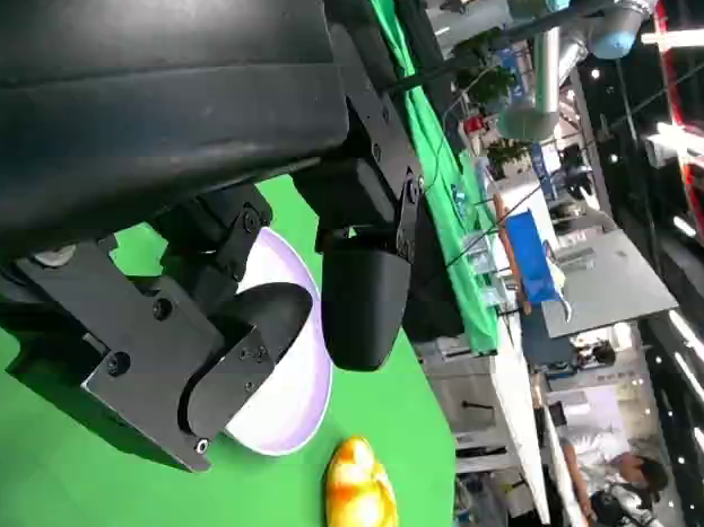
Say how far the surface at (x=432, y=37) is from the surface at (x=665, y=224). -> approximately 17.0 ft
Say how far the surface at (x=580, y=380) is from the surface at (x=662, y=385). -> approximately 2.6 ft
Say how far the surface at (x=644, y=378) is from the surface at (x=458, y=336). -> approximately 14.6 ft
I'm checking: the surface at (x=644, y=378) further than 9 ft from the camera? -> yep
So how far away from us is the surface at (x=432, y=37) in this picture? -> approximately 4.2 ft
